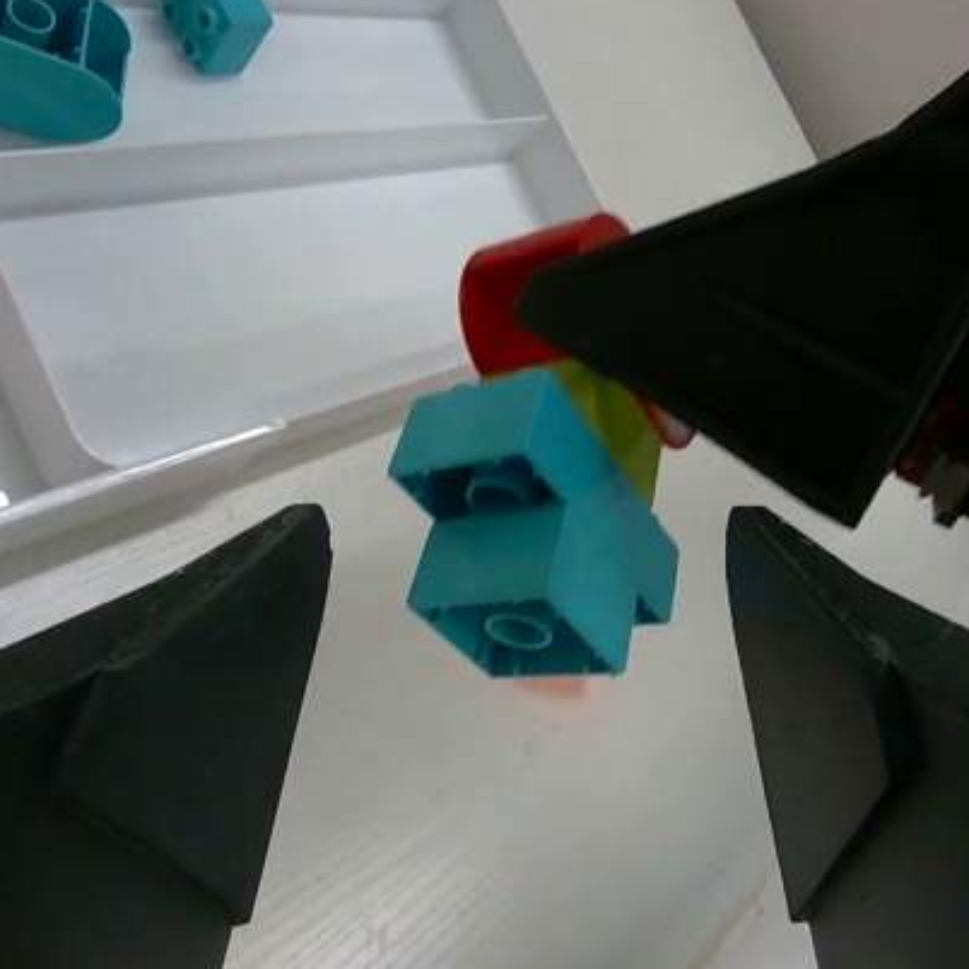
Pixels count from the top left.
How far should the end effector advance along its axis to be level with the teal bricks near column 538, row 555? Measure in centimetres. Roughly 0.7 centimetres ahead of the tips.
